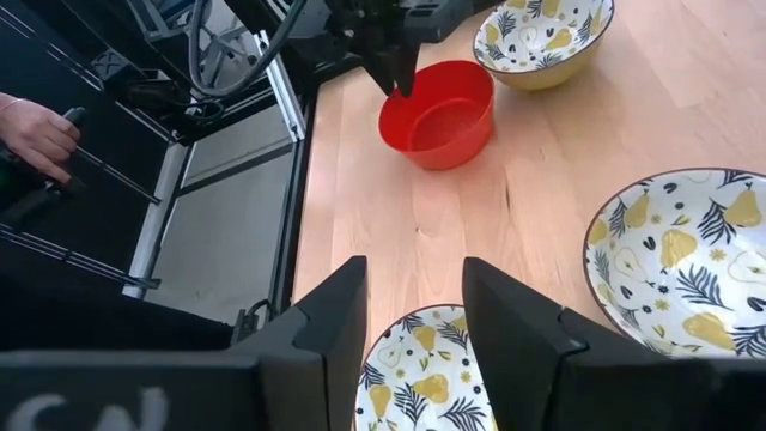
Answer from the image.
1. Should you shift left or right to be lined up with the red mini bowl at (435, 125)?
To reach the red mini bowl at (435, 125), the hand has to go right.
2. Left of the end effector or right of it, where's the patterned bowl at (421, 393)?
To grasp the patterned bowl at (421, 393), the jaws have to slide right.
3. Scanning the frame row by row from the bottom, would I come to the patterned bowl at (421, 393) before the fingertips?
Yes.
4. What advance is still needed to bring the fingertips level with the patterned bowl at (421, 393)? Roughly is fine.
The remaining forward travel before the fingers are even with the patterned bowl at (421, 393) is 126 millimetres.
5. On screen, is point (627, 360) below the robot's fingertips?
Yes.
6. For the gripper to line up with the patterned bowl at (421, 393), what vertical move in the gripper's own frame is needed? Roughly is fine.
In the wrist camera image, the vertical offset of the patterned bowl at (421, 393) from the gripper's pointing line is 166 millimetres down.
